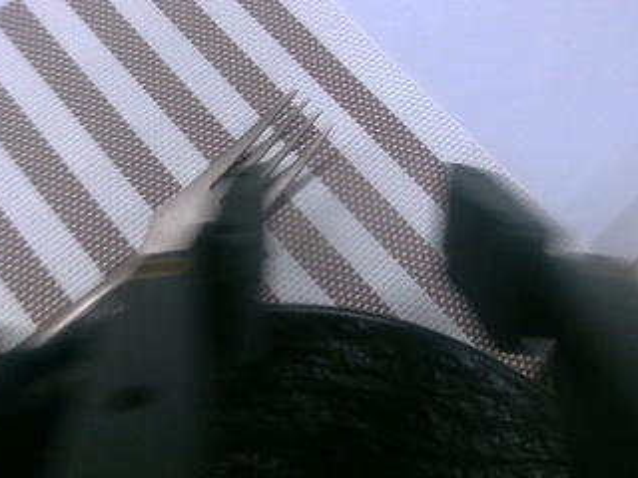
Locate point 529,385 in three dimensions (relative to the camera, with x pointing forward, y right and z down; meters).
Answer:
(0.105, 0.052, 0.036)

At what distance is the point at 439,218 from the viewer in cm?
13.5

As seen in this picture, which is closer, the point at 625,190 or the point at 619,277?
the point at 619,277

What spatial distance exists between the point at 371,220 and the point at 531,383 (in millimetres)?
62

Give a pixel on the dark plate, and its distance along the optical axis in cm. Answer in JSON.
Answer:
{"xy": [375, 399], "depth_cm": 10.7}

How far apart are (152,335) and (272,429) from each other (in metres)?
0.057

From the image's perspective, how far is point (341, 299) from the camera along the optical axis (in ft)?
0.418

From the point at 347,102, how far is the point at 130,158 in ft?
0.234

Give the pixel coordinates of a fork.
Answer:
[208,200]

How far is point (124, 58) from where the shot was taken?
0.472 ft

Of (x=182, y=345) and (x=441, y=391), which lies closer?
(x=182, y=345)

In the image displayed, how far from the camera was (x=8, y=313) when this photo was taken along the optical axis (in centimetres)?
12.2

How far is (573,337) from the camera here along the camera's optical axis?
0.218 feet

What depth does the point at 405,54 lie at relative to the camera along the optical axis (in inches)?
5.86

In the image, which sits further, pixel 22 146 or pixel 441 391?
pixel 22 146

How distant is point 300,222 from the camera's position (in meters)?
0.133

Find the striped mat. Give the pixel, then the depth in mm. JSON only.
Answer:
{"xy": [34, 168], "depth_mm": 133}

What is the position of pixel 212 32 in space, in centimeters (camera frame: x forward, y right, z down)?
(14.8, -3.6, -7.0)

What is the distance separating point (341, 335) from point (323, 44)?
0.100 m

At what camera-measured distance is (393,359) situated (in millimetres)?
107
